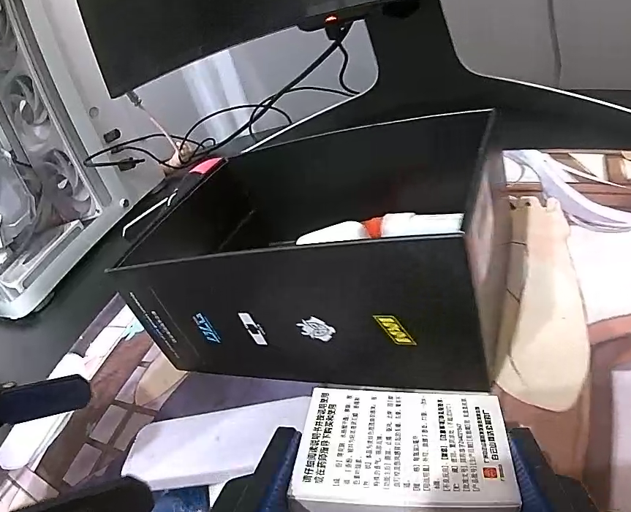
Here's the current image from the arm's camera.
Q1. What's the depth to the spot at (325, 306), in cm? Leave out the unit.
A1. 16.0

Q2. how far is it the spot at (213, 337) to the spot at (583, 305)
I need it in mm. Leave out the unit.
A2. 170

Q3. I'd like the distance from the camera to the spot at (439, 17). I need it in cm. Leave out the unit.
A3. 41.5

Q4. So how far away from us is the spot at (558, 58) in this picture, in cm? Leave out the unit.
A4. 41.2

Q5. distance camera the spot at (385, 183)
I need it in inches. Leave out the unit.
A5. 9.9

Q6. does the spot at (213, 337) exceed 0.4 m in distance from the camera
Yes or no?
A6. no

